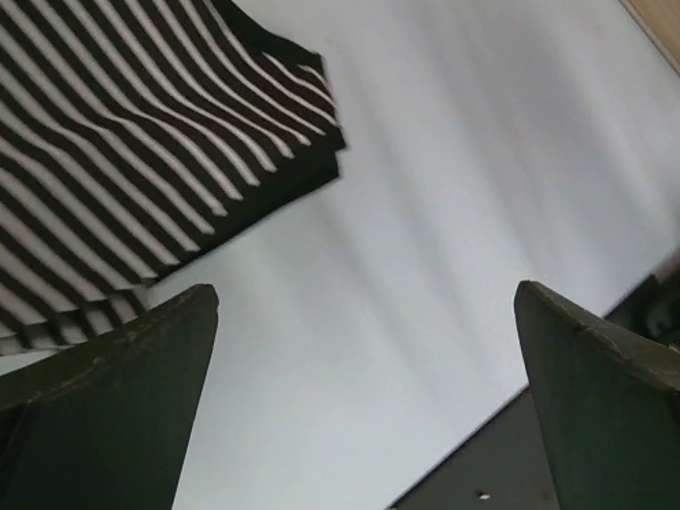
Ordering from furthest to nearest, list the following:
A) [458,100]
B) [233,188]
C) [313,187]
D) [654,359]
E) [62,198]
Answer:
[458,100] → [313,187] → [233,188] → [62,198] → [654,359]

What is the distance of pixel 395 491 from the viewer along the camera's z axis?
0.955 feet

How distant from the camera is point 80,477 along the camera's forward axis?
0.084 metres

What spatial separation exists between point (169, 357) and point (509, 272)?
0.243 meters

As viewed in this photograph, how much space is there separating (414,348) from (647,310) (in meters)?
0.173

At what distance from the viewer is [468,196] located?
309 mm

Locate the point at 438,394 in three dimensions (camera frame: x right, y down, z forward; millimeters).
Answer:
(55, 78, 301)

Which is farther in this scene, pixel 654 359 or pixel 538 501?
pixel 538 501

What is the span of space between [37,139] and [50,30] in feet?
0.165

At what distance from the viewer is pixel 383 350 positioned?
0.951 feet

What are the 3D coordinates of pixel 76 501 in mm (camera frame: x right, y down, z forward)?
(-39, 37, 83)

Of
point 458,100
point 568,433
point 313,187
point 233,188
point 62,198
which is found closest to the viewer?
point 568,433

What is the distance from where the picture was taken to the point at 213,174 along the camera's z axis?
230 mm

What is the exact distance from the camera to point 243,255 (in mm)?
267

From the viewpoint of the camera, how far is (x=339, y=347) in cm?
28.2

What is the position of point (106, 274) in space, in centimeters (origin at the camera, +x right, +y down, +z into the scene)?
(-8.7, 0.7, 20.6)

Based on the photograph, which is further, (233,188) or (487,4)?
(487,4)

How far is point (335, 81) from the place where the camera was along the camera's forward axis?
0.928 ft

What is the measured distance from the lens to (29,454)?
0.072 m

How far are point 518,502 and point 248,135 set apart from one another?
25.8 cm

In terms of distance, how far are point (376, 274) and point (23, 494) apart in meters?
0.227

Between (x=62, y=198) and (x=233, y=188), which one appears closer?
(x=62, y=198)

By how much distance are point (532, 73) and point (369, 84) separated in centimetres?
11.3
